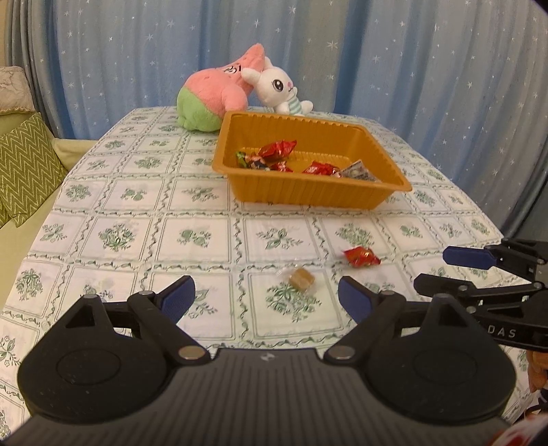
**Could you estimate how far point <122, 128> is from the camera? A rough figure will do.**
About 51 centimetres

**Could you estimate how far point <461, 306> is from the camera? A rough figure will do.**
About 7 centimetres

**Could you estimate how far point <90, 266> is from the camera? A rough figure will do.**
About 23 centimetres

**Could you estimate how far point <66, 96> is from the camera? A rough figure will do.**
About 82 centimetres

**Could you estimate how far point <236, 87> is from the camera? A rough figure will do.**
About 46 centimetres

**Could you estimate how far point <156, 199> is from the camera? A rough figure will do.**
About 33 centimetres

